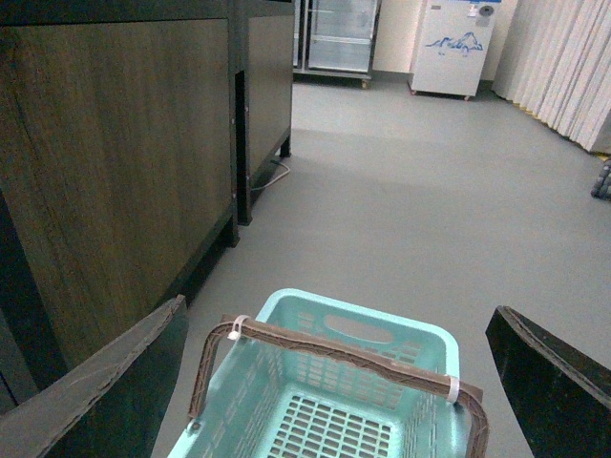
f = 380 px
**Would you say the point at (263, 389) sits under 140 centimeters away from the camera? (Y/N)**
Y

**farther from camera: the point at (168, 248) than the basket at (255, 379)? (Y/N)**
Y

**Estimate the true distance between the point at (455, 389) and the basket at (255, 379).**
roughly 313 millimeters

